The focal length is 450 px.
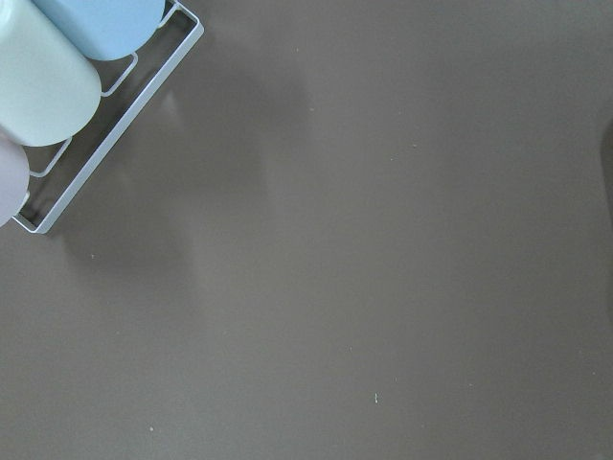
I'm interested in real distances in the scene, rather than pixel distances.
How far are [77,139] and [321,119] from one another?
209 mm

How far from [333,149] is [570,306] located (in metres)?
0.226

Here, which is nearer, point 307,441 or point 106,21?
point 106,21

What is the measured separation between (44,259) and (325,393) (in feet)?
0.857

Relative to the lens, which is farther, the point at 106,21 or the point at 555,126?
the point at 555,126

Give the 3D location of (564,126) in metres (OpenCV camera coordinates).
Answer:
(0.207, -0.086, 0.358)

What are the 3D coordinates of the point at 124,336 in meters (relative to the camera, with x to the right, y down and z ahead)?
(-0.151, 0.087, 0.371)

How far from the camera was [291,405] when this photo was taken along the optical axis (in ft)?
1.181

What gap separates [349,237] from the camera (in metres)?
0.364

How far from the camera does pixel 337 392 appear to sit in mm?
358

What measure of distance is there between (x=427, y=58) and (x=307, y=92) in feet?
0.335

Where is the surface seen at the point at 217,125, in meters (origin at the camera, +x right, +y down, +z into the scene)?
(-0.075, -0.090, 0.375)

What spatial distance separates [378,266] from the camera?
361 millimetres

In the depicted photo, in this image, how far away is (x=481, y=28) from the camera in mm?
365

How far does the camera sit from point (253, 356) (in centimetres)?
36.4

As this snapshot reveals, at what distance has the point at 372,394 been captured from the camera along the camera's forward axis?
0.356 meters

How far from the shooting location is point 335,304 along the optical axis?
0.362m

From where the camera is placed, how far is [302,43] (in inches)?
14.71

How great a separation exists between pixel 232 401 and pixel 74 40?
28.4 cm

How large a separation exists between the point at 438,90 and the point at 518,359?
22.5 centimetres
